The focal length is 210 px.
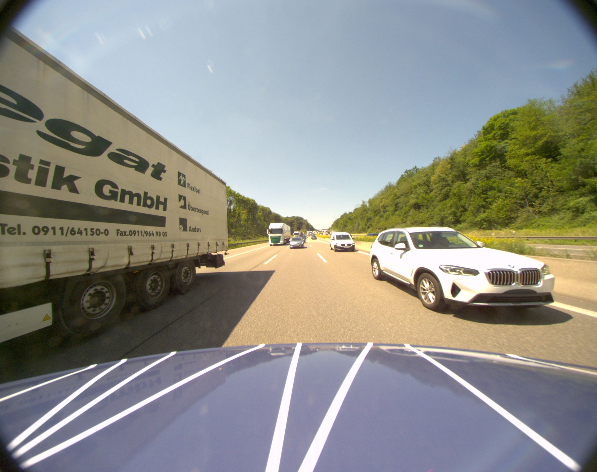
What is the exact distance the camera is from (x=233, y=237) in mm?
72993

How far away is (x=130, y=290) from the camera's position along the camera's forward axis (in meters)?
4.21

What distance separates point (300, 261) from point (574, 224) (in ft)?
113

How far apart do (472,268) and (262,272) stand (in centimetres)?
777

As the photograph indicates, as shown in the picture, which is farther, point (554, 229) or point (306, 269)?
point (554, 229)

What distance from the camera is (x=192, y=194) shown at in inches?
249

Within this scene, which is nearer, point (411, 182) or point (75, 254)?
point (75, 254)

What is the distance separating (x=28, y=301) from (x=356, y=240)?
76.9 ft

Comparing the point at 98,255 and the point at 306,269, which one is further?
the point at 306,269

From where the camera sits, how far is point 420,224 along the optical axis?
6255 centimetres

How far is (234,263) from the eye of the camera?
13563 millimetres

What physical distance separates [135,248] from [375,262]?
6335mm

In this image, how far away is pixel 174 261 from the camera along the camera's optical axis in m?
5.31

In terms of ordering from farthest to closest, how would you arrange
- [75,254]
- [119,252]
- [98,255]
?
[119,252] → [98,255] → [75,254]

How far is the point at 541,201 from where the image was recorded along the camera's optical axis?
3101cm

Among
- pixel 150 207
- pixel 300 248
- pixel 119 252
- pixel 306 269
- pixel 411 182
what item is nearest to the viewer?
pixel 119 252

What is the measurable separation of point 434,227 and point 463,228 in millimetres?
8834

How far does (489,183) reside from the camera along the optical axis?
38.5 meters

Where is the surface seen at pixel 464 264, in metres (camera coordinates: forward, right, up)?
(4.70, 3.69, -0.59)

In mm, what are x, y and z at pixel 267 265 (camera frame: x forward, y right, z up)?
(11944, -1802, -1564)

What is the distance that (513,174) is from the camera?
3976 centimetres

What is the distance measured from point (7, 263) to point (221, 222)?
633 cm

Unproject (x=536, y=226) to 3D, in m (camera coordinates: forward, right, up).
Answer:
(29.12, 32.87, 1.60)
